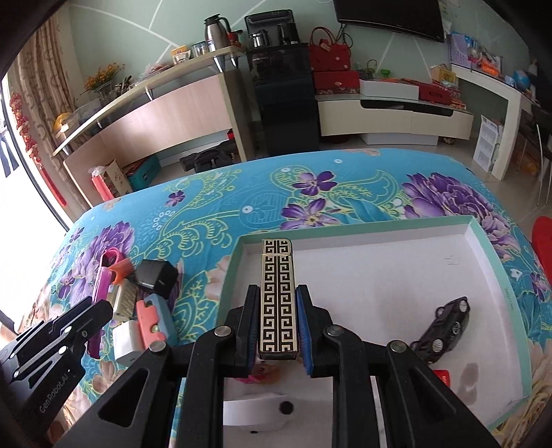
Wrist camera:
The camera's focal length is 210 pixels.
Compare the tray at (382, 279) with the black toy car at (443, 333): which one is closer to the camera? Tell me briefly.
the black toy car
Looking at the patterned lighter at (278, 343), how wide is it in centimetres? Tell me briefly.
Roughly 1.8 cm.
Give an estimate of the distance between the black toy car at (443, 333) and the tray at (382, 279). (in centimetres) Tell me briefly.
Roughly 8.5 cm.
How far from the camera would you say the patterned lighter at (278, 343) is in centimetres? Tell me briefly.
Its depth is about 9.0 cm.
